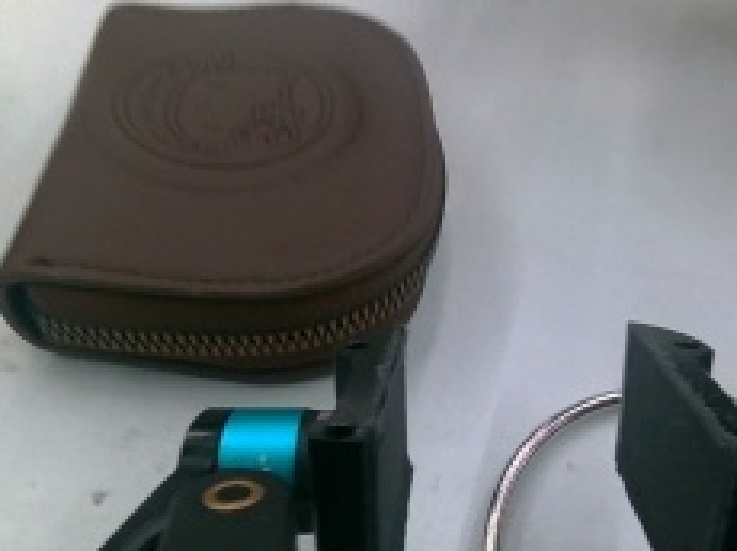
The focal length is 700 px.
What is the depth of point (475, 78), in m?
0.223
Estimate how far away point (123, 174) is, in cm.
14.0
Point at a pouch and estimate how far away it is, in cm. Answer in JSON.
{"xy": [225, 238], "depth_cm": 13.3}
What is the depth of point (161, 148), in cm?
14.6
